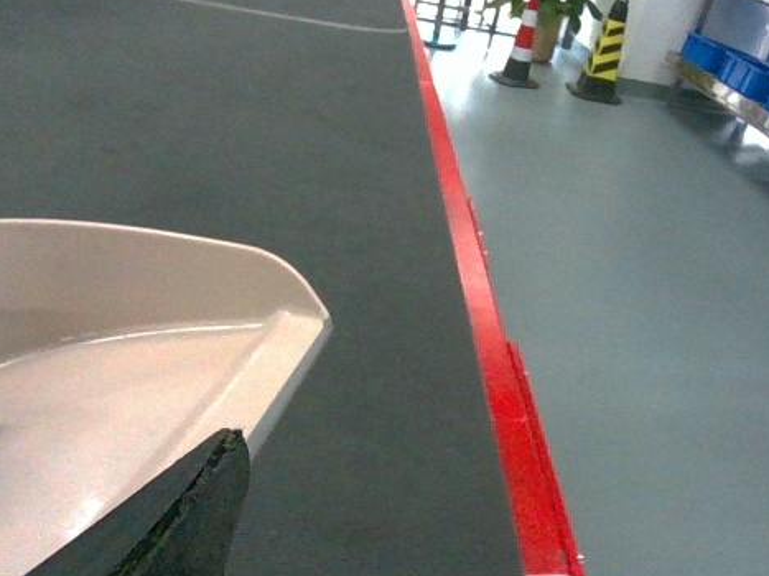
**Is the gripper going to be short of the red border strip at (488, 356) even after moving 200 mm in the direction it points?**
Yes.

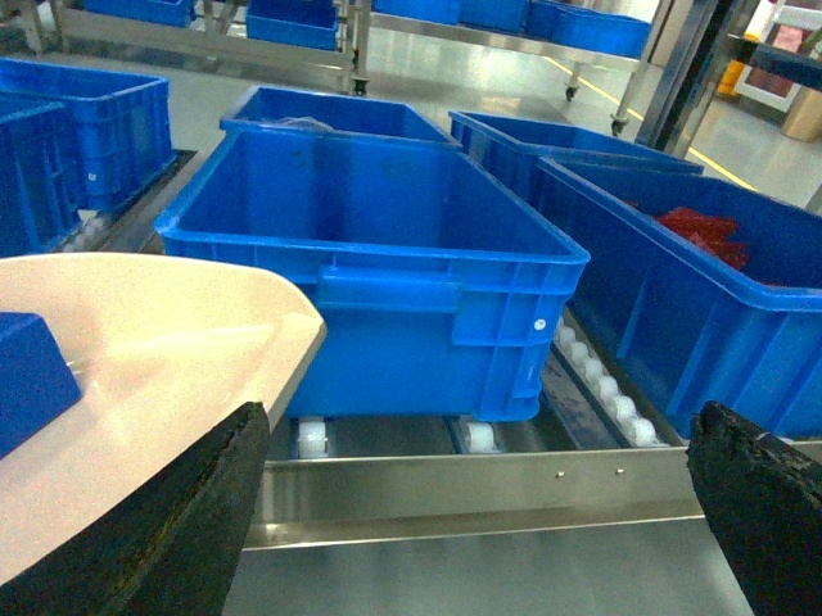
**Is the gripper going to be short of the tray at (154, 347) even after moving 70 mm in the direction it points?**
Yes.

